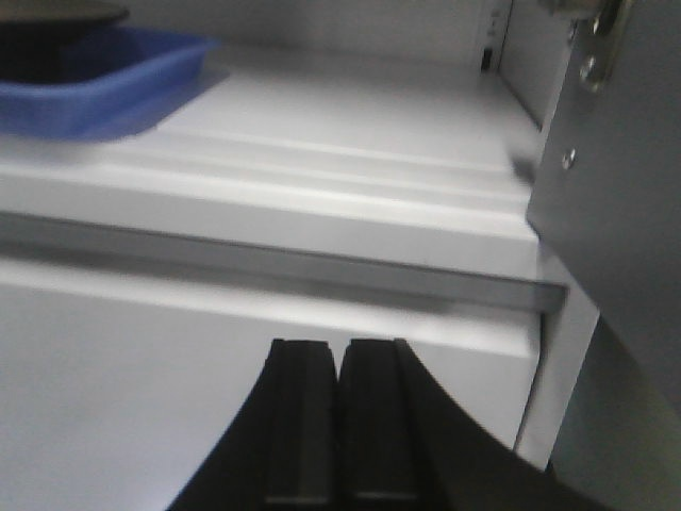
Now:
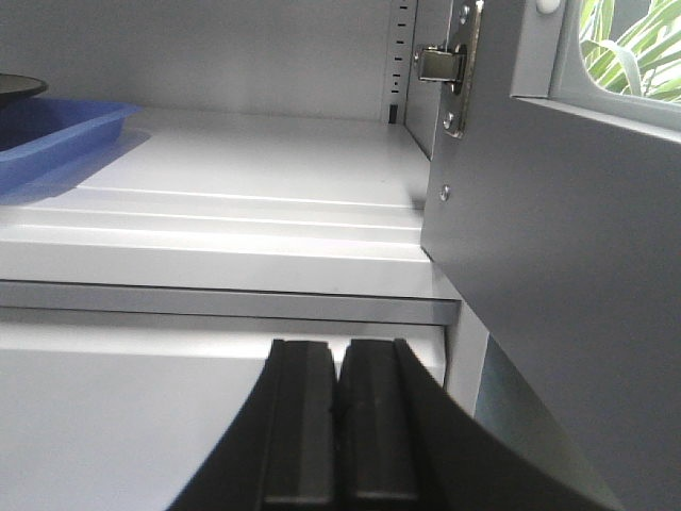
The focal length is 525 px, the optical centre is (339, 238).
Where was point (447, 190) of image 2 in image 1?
[573, 155]
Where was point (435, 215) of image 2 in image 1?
[552, 184]
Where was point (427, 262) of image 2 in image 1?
[533, 239]
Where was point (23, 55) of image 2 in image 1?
out of view
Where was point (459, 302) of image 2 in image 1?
[565, 289]
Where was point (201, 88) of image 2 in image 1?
[283, 24]
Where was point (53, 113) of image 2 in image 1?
[135, 44]
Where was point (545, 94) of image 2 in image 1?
out of view
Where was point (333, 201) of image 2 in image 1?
[424, 159]
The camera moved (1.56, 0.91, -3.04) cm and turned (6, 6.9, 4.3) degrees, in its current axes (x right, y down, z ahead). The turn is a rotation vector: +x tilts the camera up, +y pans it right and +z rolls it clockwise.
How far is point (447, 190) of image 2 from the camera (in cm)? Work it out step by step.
Same point in image 1: (573, 155)
Lens distortion: small
Without the rotation = (573, 155) rotated by (-6, -6.9, -4.3) degrees = (494, 199)
Disparity in x = 494 − 447 = 47 px
Pixels from centre = 494 − 339 = 155 px
Depth = (focal length × move right − pixels from centre × move ahead) ÷ disparity = (525 × 1.56 − 155 × (-3.04)) ÷ 47 = (819 − (-471.2)) ÷ 47 = 1290.2 ÷ 47 = 27.5 cm
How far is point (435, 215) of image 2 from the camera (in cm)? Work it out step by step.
Same point in image 1: (552, 184)
Lens distortion: small
Without the rotation = (552, 184) rotated by (-6, -6.9, -4.3) degrees = (478, 227)
Disparity in x = 478 − 435 = 43 px
Pixels from centre = 478 − 339 = 139 px
Depth = (focal length × move right − pixels from centre × move ahead) ÷ disparity = (525 × 1.56 − 139 × (-3.04)) ÷ 43 = (819 − (-422.56)) ÷ 43 = 1241.56 ÷ 43 = 28.9 cm
